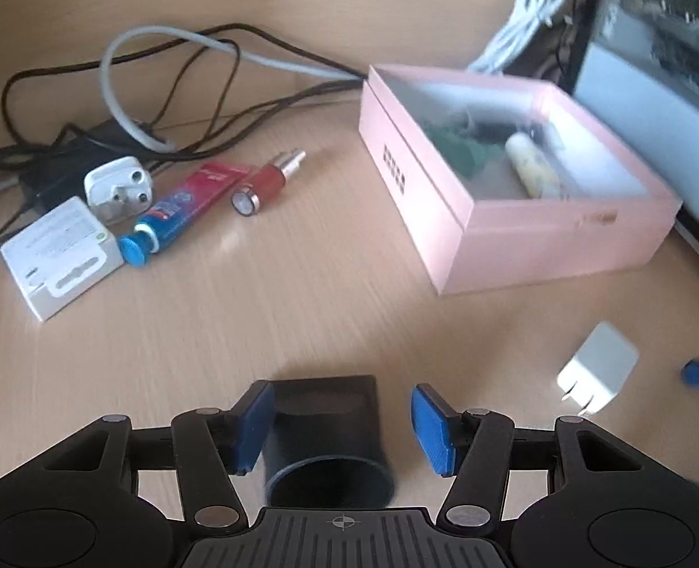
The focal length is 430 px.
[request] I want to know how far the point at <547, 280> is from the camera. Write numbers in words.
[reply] Twenty-seven centimetres.
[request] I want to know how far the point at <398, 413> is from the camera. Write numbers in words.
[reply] Twenty centimetres.
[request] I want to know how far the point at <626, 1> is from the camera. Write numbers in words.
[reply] Thirty-two centimetres.
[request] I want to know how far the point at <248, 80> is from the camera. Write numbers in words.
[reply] Thirty-five centimetres.
